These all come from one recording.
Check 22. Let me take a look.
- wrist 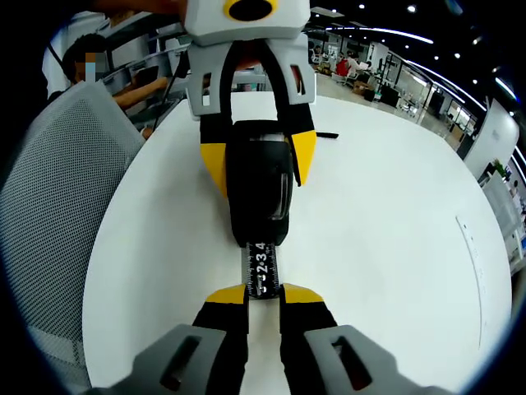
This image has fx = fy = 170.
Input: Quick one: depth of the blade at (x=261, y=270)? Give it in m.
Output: The depth is 0.122 metres.
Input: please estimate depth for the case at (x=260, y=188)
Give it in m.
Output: 0.108 metres or so.
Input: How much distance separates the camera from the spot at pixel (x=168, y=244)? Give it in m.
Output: Estimated at 0.140 metres.
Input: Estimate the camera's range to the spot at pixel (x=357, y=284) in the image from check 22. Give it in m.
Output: 0.124 metres.
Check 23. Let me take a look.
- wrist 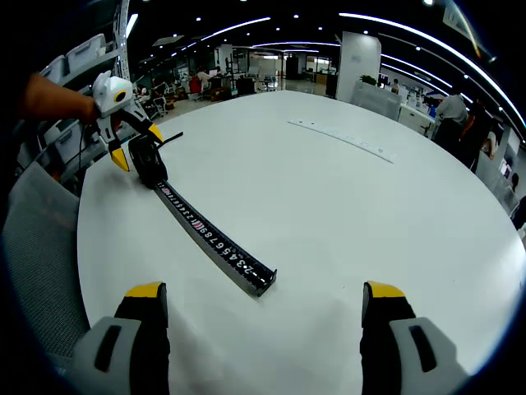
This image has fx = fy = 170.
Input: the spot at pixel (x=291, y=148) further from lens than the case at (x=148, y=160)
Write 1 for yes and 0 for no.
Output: 1
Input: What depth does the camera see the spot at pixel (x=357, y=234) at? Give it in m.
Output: The spot at pixel (x=357, y=234) sits about 0.186 metres away.
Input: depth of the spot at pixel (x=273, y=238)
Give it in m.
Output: 0.186 metres.
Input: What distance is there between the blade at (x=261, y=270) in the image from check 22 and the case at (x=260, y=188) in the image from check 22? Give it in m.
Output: My estimate is 0.060 metres.
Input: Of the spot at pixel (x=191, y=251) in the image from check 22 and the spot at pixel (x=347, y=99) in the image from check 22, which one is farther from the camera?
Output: The spot at pixel (x=347, y=99) in the image from check 22 sits farther back.
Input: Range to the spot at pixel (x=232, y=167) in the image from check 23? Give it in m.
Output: Close to 0.286 metres.
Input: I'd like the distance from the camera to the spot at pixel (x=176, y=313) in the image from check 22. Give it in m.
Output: Approximately 0.104 metres.
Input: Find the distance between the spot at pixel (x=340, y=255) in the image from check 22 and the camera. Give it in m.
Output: The spot at pixel (x=340, y=255) in the image from check 22 sits about 0.141 metres away.
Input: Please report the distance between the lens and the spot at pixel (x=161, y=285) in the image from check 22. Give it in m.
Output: I'd estimate 0.116 metres.
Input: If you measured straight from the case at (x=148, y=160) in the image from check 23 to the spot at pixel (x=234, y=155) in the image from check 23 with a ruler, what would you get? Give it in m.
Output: 0.158 metres
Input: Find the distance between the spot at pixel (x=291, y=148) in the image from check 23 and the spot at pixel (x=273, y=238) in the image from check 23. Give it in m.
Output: Just about 0.214 metres.
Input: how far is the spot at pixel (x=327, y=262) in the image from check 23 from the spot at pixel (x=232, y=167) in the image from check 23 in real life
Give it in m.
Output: It comes to 0.210 metres.
